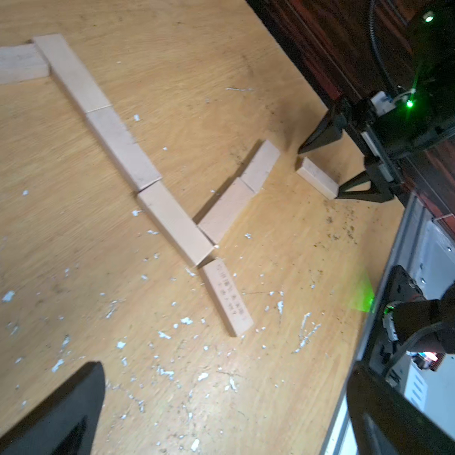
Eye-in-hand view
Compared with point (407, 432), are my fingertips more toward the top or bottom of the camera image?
top
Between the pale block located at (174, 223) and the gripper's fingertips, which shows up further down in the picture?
the gripper's fingertips
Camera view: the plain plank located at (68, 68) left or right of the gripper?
left
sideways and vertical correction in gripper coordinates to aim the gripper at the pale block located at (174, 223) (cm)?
left 4.6, down 2.6
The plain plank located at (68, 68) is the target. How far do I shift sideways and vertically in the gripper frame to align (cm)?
left 15.5, up 10.8
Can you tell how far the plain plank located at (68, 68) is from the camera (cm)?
26.1
